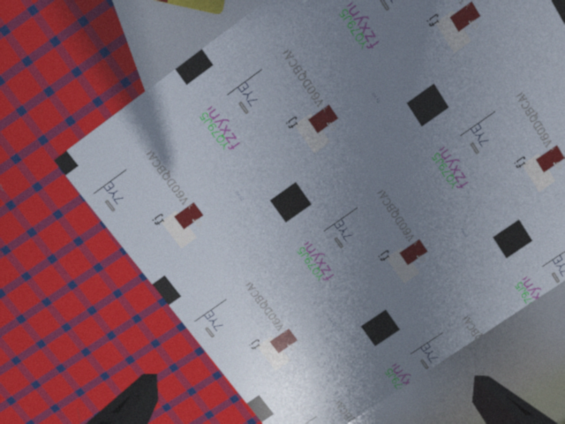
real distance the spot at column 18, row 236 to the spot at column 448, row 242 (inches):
8.9
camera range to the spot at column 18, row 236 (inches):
8.0
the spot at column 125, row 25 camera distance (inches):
7.5
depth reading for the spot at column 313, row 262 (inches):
8.2
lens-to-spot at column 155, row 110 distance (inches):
7.7
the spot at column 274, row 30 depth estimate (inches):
7.6
